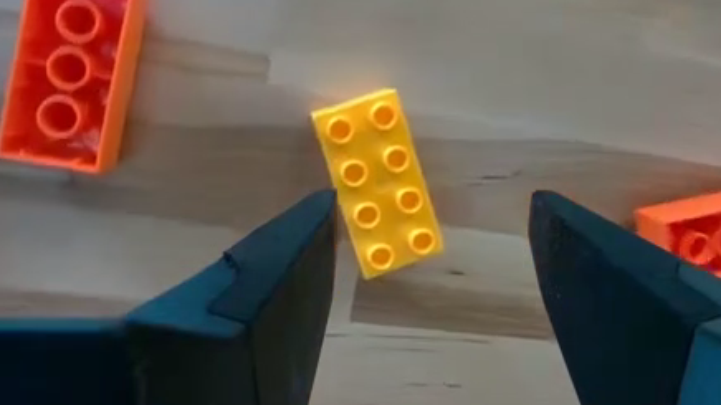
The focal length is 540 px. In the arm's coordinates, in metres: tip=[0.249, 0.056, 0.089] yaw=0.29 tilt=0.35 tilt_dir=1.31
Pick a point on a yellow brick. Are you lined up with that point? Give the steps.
Yellow brick: at (362, 126)
Spot straight below the gripper: (378, 165)
Offset right in the image: about -0.005 m
Offset up in the image: about 0.014 m
Image right, in the arm's axes = (cos(yaw), sin(yaw)) = (cos(0.29), sin(0.29)) = (0.958, 0.286)
Image up, in the arm's axes = (-sin(yaw), cos(yaw)) = (-0.286, 0.958)
Move = offset right * image right + offset up * image up = -0.005 * (0.958, 0.286) + 0.014 * (-0.286, 0.958) = (-0.009, 0.012) m
Goal = tip + move = (0.249, 0.056) + (-0.009, 0.012) = (0.240, 0.068) m
Distance to move = sqrt((-0.009)^2 + 0.012^2) = 0.015 m
Lined up (within 0.02 m)? 0.015 < 0.02, so yes
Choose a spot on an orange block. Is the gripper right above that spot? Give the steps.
Orange block: at (68, 93)
Spot straight below the gripper: (378, 165)
Offset right in the image: about -0.104 m
Offset up in the image: about 0.026 m
Image right, in the arm's axes = (cos(yaw), sin(yaw)) = (cos(0.29), sin(0.29)) = (0.958, 0.286)
Image up, in the arm's axes = (-sin(yaw), cos(yaw)) = (-0.286, 0.958)
Move = offset right * image right + offset up * image up = -0.104 * (0.958, 0.286) + 0.026 * (-0.286, 0.958) = (-0.107, -0.005) m
Goal = tip + move = (0.249, 0.056) + (-0.107, -0.005) = (0.142, 0.051) m
Distance to move = sqrt((-0.107)^2 + (-0.005)^2) = 0.107 m
Lined up (within 0.02 m)? 0.107 >= 0.02, so no
